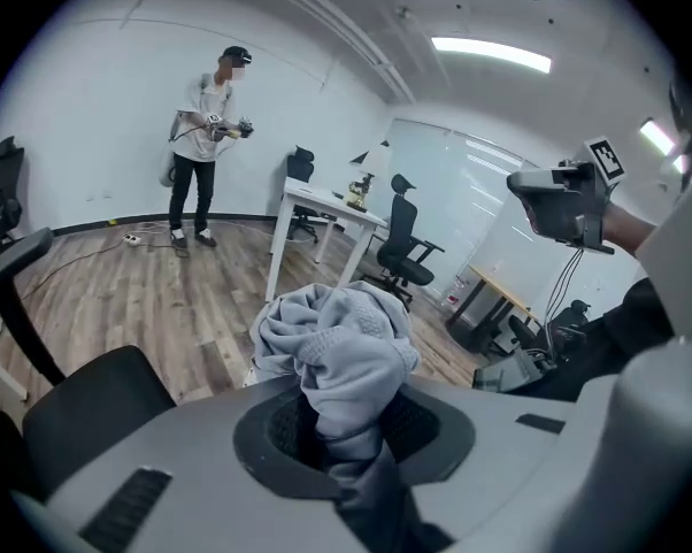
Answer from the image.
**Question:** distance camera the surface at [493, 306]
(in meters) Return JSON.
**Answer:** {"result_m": 1.890}

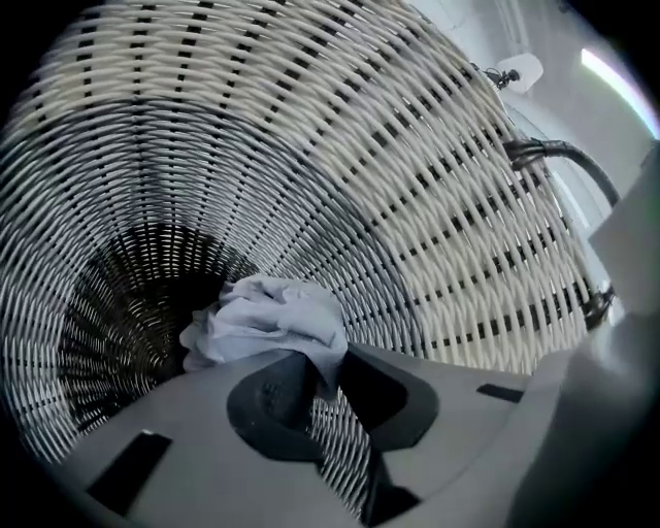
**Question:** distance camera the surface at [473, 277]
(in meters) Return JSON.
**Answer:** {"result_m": 0.092}

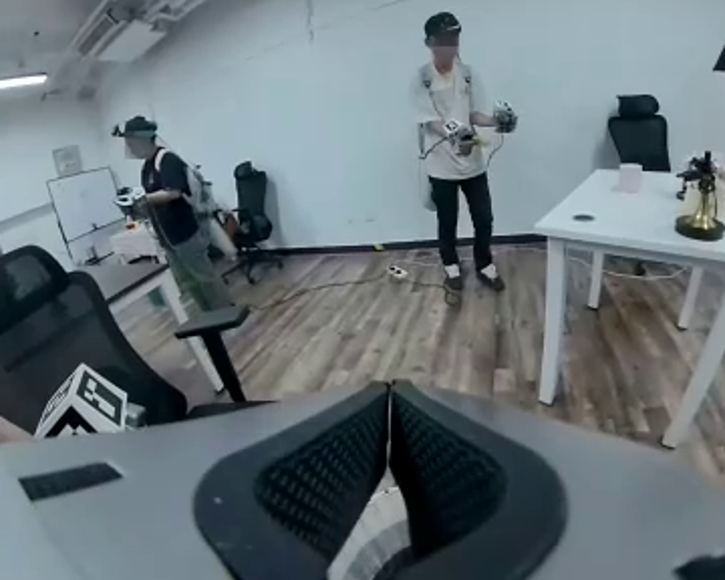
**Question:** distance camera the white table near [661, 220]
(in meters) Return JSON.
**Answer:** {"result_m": 0.580}

